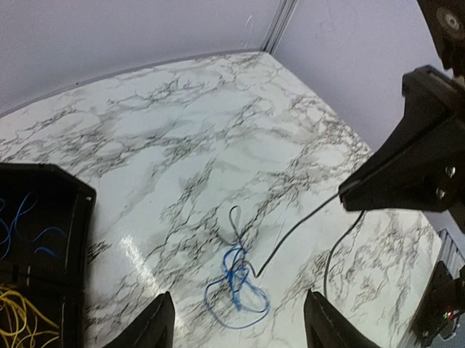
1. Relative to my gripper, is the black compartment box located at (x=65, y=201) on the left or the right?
I'd say left.
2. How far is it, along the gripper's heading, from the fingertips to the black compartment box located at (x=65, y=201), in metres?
Still 0.158 m.
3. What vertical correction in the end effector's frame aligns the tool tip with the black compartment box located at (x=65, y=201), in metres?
Move 0.045 m down.
